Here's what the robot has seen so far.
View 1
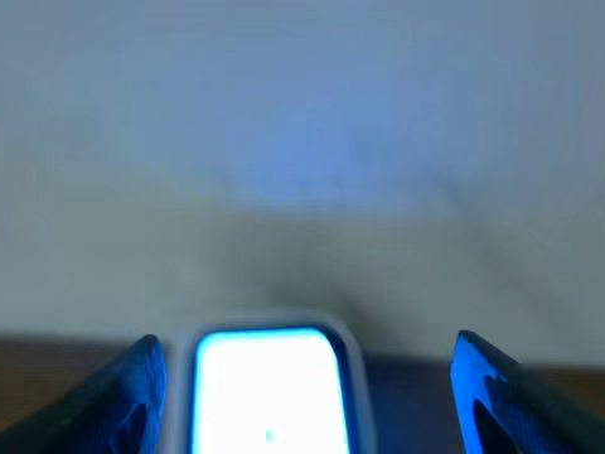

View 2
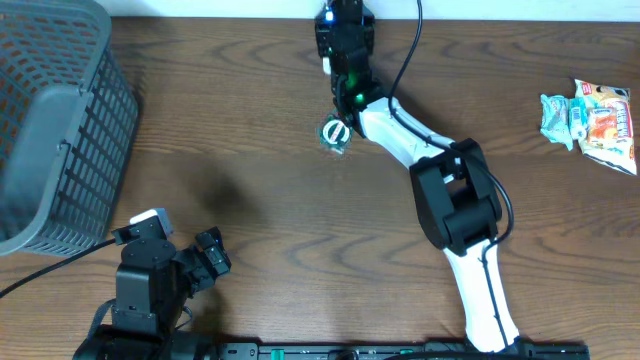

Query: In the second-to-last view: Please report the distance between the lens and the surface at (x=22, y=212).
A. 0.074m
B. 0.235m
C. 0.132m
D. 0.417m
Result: B
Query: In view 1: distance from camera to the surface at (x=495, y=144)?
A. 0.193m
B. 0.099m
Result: A
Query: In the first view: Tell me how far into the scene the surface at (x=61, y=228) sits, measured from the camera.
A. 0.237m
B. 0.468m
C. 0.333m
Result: A
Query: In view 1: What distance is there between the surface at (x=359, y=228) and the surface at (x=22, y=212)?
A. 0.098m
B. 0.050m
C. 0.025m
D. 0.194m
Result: D
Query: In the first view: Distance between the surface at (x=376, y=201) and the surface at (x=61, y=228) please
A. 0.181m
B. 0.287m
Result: A
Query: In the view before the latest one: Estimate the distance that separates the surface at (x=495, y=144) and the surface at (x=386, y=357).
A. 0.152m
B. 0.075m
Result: A
